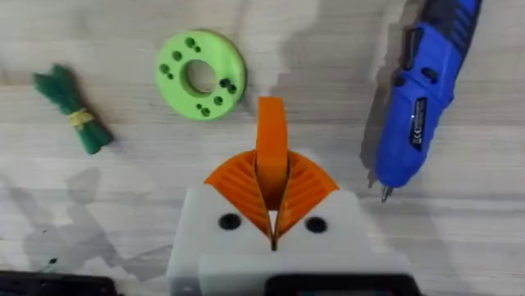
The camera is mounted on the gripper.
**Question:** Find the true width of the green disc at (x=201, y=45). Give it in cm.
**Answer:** 9.0 cm

